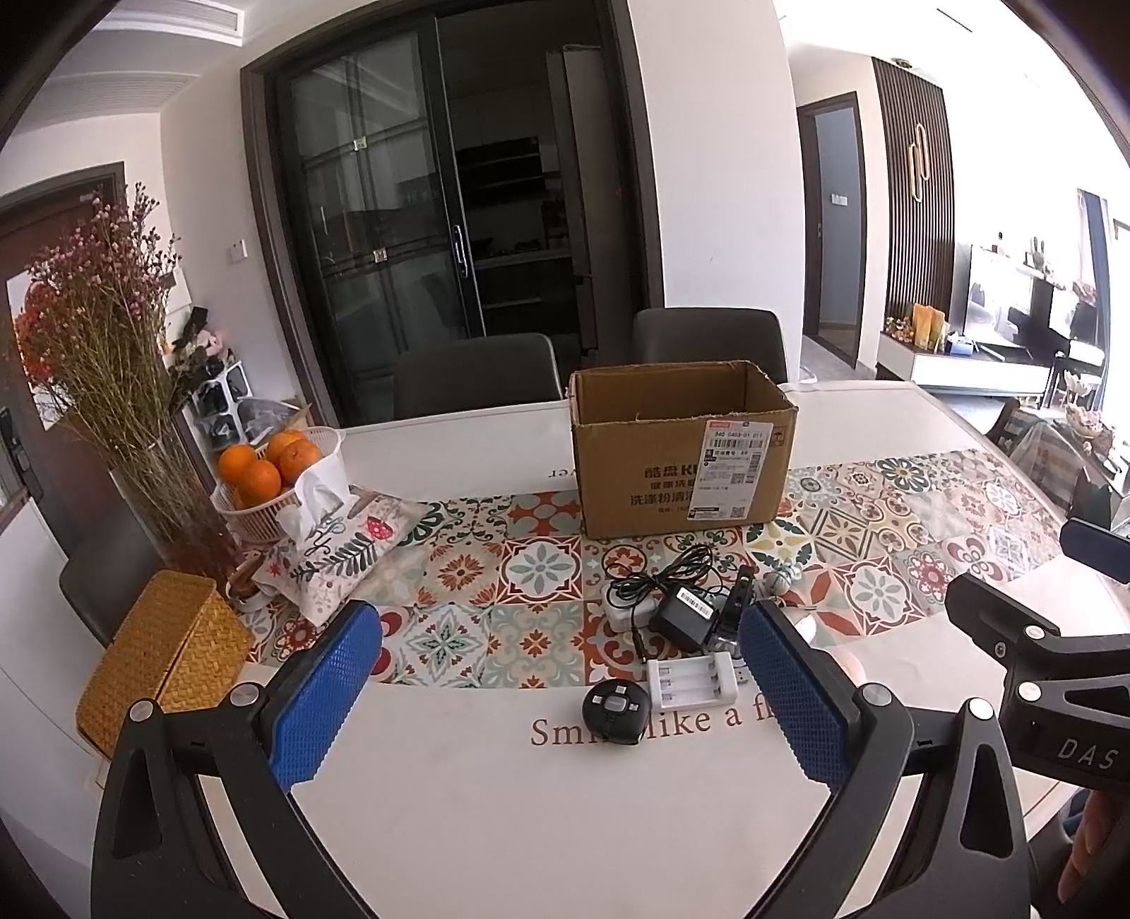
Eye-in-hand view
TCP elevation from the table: 0.251 meters
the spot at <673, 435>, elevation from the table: 0.143 meters
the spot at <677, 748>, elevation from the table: 0.000 meters
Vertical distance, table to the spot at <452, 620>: 0.000 meters
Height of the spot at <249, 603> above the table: 0.020 meters
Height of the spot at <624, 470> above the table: 0.106 meters
